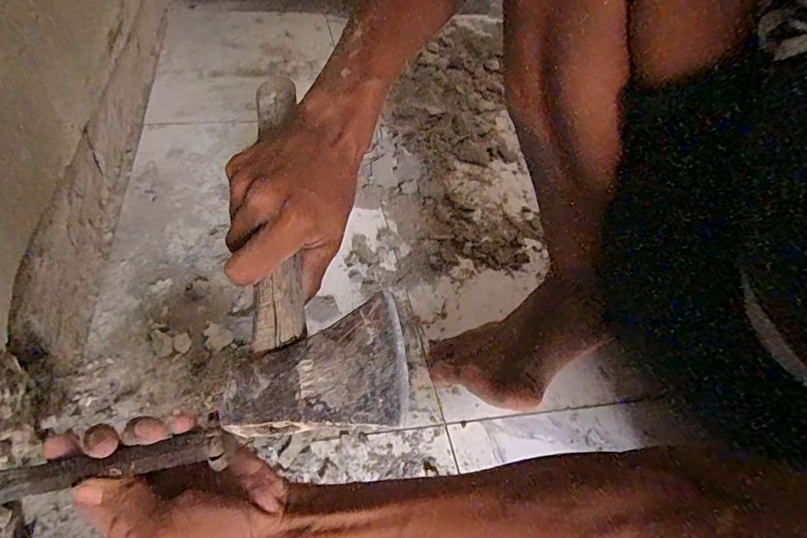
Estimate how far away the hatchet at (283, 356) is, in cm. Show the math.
Opposite edges: (288, 78), (239, 435)
Real span ≈ 23.4 cm
Apparent span = sqrt((288 - 239)^2 + (435 - 78)^2) = 360 px
Focal length ≈ 450 px
Distance = focal length * real span / apparent span = 450 * 23.4 / 360 = 29.2 cm
